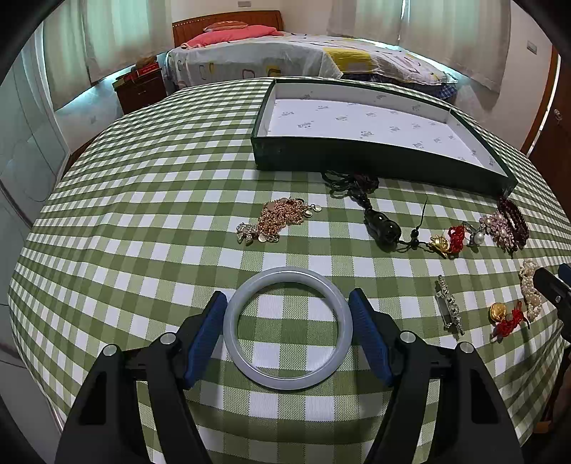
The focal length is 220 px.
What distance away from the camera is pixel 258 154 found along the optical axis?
17.5cm

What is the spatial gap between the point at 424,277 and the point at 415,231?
0.123 feet

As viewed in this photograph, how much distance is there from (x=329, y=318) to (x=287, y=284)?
3.2cm

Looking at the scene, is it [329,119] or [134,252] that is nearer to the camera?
[134,252]

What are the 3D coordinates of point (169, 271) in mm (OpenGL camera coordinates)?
(-82, -23, -134)

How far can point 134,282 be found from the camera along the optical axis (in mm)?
127

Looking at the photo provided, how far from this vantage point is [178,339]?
0.070 metres

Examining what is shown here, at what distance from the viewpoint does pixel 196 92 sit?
14.53 inches

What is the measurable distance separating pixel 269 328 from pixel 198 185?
0.456 ft

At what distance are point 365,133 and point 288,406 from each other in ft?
0.913

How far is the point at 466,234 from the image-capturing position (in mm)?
150

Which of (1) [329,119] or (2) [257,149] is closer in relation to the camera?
(2) [257,149]

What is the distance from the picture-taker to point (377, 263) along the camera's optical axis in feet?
0.450

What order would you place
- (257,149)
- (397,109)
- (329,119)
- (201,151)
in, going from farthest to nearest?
(397,109)
(329,119)
(201,151)
(257,149)

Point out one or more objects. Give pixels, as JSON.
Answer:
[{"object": "pale jade bangle", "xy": [287, 327]}, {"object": "cord", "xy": [382, 228]}]

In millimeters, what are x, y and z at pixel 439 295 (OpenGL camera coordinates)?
(102, -38, -119)

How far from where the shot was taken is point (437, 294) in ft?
0.394

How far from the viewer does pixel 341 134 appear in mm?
231
